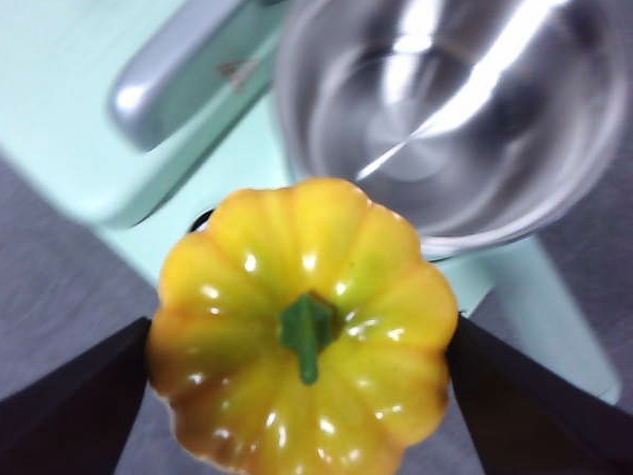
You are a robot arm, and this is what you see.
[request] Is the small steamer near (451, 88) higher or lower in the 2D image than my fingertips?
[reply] Higher
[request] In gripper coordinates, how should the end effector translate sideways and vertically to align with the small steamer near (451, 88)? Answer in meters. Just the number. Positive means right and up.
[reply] (0.089, 0.039)
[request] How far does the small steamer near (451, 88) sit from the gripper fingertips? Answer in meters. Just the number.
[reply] 0.211
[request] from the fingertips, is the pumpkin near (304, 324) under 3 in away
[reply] Yes
